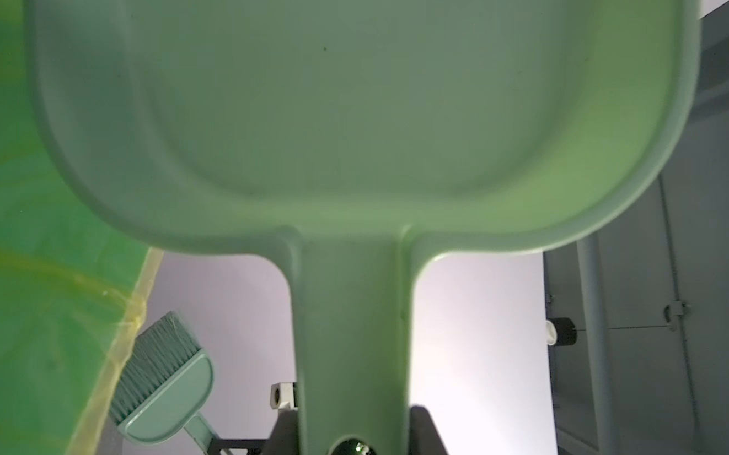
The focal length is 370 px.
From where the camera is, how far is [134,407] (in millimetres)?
418

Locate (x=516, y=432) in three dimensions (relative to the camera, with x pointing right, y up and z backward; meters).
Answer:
(0.352, -0.448, -0.904)

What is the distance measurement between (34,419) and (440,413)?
2.965 ft

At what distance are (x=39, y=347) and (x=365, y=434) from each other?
88mm

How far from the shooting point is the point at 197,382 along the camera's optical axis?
0.467 meters

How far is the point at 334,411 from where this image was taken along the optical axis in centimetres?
7.9

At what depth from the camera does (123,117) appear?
0.094m

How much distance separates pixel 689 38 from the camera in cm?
7.8

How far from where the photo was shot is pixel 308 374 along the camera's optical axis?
0.078 meters

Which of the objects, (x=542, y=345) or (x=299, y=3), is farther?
(x=542, y=345)

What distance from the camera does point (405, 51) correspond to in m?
0.099

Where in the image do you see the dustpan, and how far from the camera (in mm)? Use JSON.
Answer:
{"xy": [353, 64], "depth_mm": 99}

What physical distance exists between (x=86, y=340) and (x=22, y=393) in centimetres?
1.6

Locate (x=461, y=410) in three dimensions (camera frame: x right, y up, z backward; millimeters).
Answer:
(222, -394, -885)

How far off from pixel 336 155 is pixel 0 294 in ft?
0.346

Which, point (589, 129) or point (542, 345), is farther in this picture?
point (542, 345)

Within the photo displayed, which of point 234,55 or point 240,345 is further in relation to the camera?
point 240,345

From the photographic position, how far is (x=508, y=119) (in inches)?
4.02
